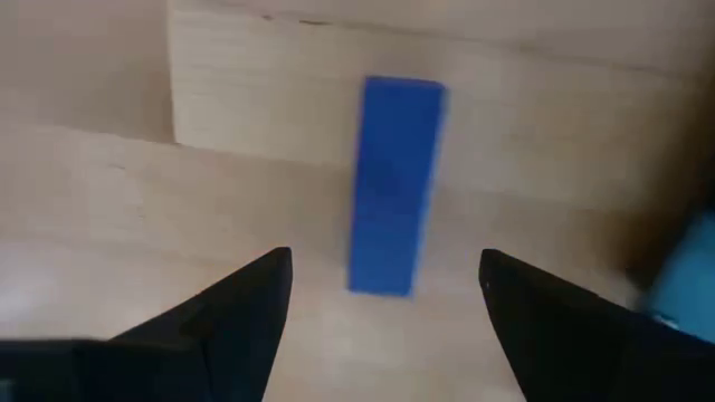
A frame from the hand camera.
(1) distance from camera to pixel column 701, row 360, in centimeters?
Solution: 4.7 centimeters
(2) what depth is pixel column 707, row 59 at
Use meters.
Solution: 0.103 meters
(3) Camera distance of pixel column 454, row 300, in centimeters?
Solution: 14.7 centimeters
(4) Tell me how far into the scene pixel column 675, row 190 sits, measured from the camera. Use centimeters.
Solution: 12.0 centimeters
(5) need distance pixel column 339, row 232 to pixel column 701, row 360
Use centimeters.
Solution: 10.5 centimeters
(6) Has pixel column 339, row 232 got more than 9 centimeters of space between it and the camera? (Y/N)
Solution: Y
